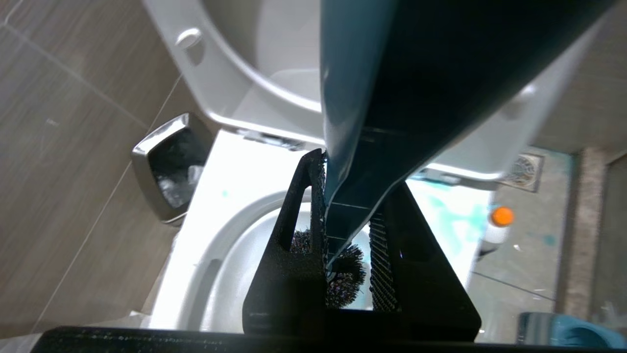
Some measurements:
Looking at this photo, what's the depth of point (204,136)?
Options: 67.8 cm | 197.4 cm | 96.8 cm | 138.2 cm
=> 67.8 cm
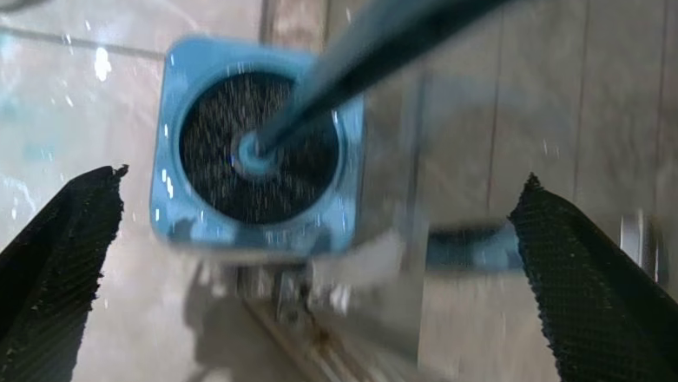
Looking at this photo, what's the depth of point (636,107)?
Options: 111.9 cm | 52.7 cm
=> 52.7 cm
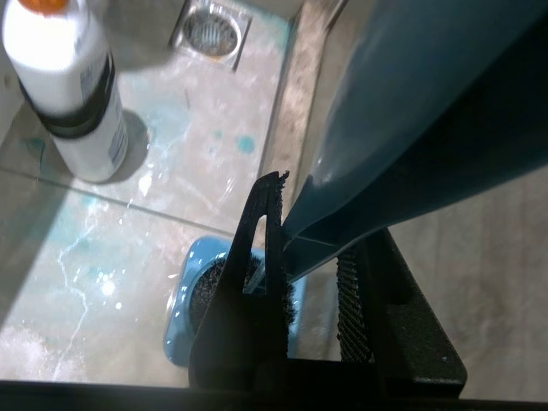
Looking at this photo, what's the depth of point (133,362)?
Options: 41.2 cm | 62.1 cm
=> 41.2 cm
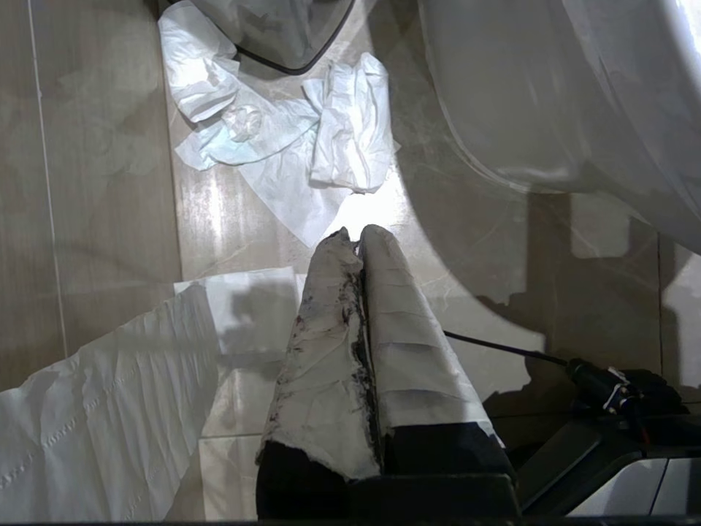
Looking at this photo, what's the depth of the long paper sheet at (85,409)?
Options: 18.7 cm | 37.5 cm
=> 18.7 cm
